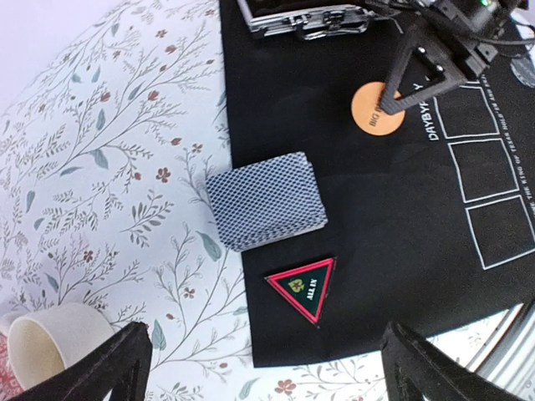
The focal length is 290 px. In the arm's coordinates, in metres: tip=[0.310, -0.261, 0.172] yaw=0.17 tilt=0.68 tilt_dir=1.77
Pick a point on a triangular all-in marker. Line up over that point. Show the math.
Triangular all-in marker: at (303, 287)
Spot straight below the gripper: (271, 293)
Error right in the picture ≈ 0.028 m
Error up in the picture ≈ 0.005 m
Picture right, in the arm's axes = (cos(yaw), sin(yaw)) = (cos(0.17), sin(0.17)) = (0.986, 0.169)
Picture up, in the arm's axes = (-sin(yaw), cos(yaw)) = (-0.169, 0.986)
Move = error right × picture right + error up × picture up = 0.028 × (0.986, 0.169) + 0.005 × (-0.169, 0.986) = (0.027, 0.010) m
Goal = tip + move = (0.310, -0.261) + (0.027, 0.010) = (0.337, -0.251) m
Length of the move = √(0.027² + 0.010²) = 0.029 m
Lined up before moving (within 0.02 m)? 0.029 ≥ 0.02, so no
